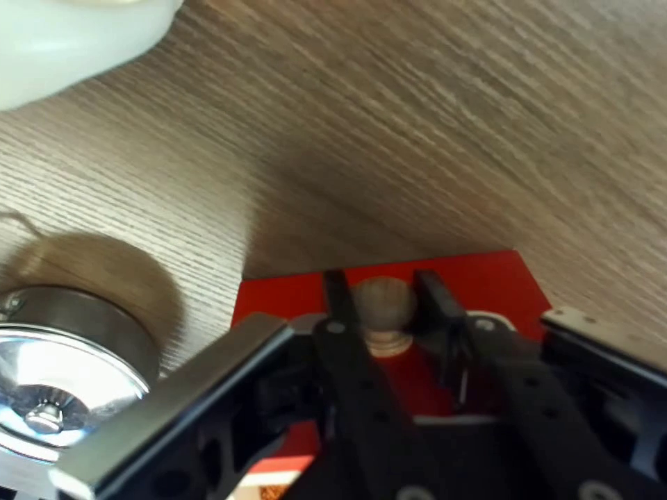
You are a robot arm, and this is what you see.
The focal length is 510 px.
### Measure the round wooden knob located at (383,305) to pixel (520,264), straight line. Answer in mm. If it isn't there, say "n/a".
66 millimeters

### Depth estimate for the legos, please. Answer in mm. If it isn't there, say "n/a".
n/a

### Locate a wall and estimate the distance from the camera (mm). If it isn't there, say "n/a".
n/a

